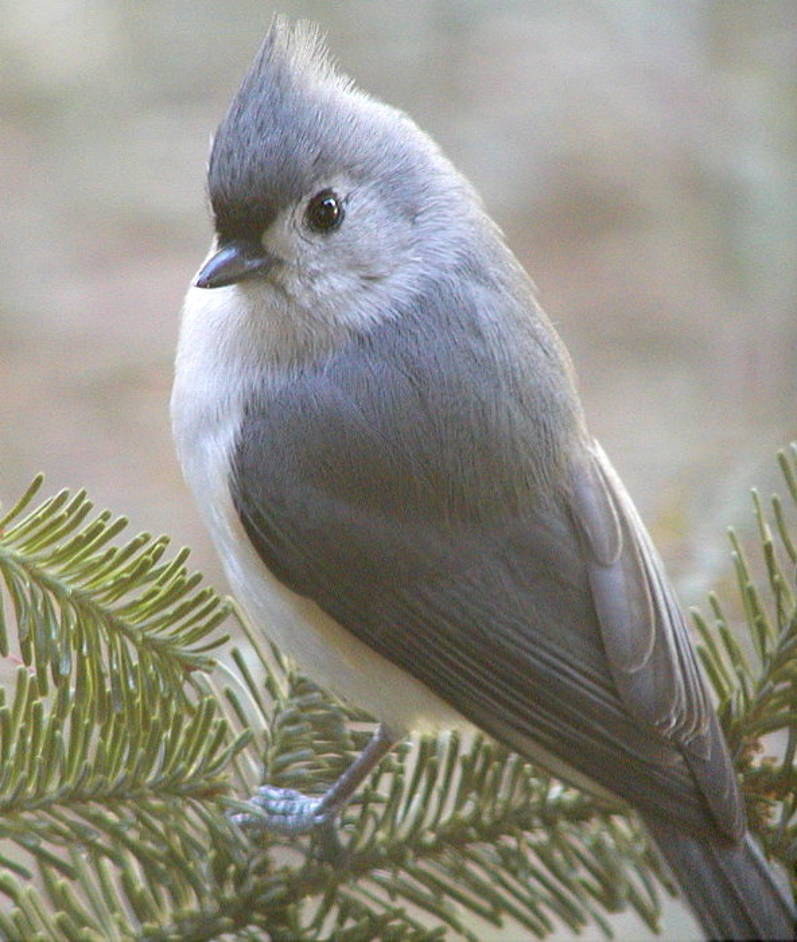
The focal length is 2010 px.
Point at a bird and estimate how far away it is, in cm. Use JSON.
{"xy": [434, 477], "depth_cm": 25.4}
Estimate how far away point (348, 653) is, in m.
0.256
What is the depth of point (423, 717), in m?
0.259
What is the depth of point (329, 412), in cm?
26.0
